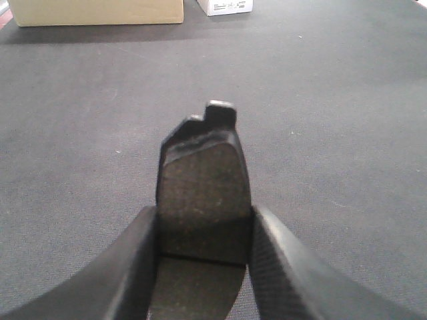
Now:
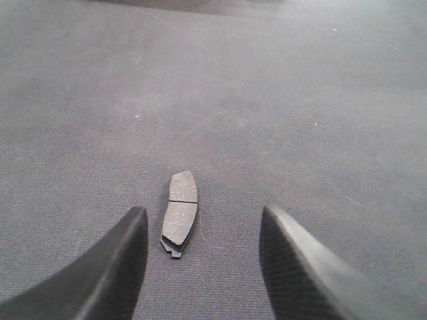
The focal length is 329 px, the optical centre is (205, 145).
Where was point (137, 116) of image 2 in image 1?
[118, 151]
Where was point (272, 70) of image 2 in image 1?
[245, 85]
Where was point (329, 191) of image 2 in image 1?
[312, 197]
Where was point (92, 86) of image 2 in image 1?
[71, 128]
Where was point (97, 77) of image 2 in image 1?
[75, 118]
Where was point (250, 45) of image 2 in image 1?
[221, 64]
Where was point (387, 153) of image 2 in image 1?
[364, 151]
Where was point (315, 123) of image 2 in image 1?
[291, 132]
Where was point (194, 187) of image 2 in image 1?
hidden
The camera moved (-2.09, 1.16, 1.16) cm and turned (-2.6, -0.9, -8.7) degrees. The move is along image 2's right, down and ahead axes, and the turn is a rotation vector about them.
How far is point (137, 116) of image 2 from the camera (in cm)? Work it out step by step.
In image 1: (118, 151)
Lens distortion: small
Corrected for the turn = (118, 151) rotated by (2.6, 0.9, 8.7) degrees = (125, 123)
Shift in x = 125 - 137 = -12 px
Pixels from centre = 125 - 205 = -80 px
Depth = (focal length * move right - pixels from centre * move ahead) / shift = (329 * (-2.09) - (-80) * 1.16) / (-12) = (-687.61 - (-92.8)) / (-12) = -594.81 / (-12) = 49.6 cm
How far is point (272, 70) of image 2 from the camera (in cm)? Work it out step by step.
In image 1: (245, 85)
Lens distortion: small
Corrected for the turn = (245, 85) rotated by (2.6, 0.9, 8.7) degrees = (260, 77)
Shift in x = 260 - 272 = -12 px
Pixels from centre = 260 - 205 = 55 px
Depth = (focal length * move right - pixels from centre * move ahead) / shift = (329 * (-2.09) - 55 * 1.16) / (-12) = (-687.61 - 63.8) / (-12) = -751.41 / (-12) = 62.6 cm
